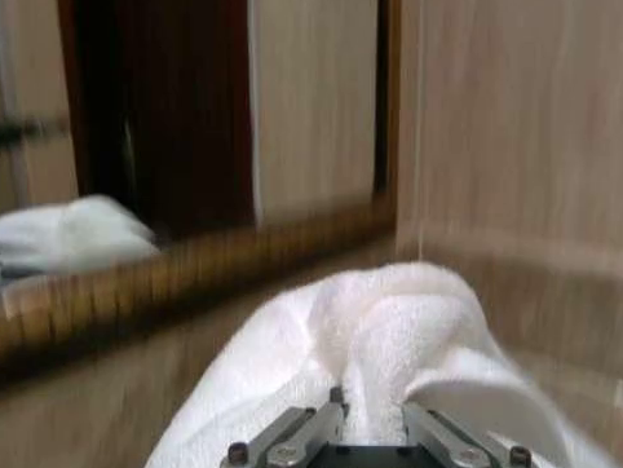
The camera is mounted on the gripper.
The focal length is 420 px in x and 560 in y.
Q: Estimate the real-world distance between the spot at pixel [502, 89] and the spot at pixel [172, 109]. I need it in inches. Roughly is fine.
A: about 32 inches
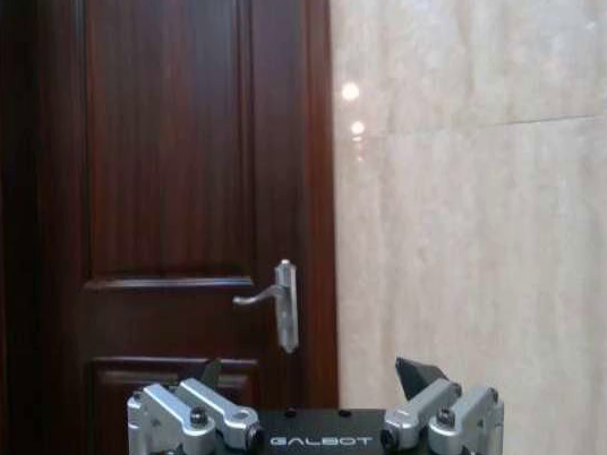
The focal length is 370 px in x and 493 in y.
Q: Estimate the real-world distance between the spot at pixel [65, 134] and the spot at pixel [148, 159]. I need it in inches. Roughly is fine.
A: about 9 inches
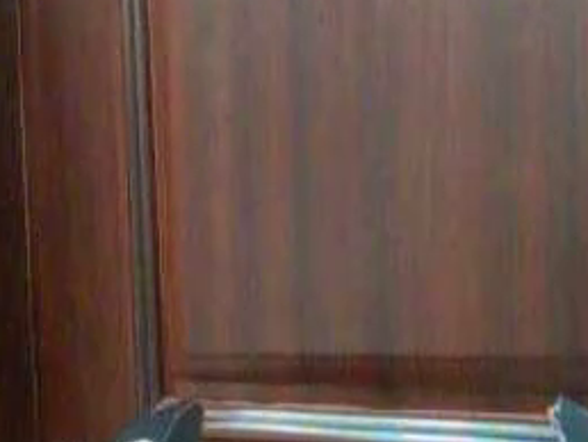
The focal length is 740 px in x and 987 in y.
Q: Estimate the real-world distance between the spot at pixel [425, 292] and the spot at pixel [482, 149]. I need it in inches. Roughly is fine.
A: about 3 inches
